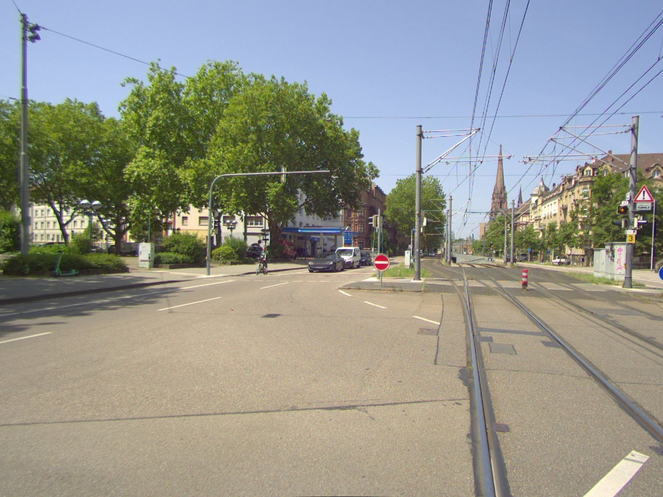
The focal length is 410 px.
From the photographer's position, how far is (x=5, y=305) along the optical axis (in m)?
11.9

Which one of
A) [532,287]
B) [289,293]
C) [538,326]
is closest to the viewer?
[538,326]

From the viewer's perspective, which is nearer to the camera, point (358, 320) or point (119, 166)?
point (358, 320)

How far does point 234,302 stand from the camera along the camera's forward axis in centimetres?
1185

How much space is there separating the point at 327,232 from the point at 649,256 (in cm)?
5065

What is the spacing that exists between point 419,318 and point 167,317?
571cm

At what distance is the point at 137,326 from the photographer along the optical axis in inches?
326

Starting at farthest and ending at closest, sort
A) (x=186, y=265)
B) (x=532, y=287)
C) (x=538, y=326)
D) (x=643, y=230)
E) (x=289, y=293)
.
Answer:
(x=643, y=230)
(x=186, y=265)
(x=532, y=287)
(x=289, y=293)
(x=538, y=326)

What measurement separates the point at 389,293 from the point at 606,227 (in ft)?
173

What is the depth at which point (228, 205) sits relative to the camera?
128 ft

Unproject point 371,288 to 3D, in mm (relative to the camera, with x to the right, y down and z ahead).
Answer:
(1533, 1439, 15404)

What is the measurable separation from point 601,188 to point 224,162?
52798 mm

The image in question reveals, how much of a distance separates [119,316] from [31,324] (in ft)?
5.42

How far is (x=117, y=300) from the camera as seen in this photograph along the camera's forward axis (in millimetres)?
12739

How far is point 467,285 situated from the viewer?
17272 mm

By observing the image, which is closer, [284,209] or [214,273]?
[214,273]

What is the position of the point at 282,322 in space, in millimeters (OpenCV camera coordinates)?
(-1032, 1501, 8695)

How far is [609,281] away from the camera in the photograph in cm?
2017

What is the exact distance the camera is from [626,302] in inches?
474

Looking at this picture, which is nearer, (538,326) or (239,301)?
(538,326)

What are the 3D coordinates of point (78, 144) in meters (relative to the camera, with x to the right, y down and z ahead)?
(-29.19, -11.51, 48.23)

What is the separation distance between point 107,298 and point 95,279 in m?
5.88

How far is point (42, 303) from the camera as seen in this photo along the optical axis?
40.4 ft
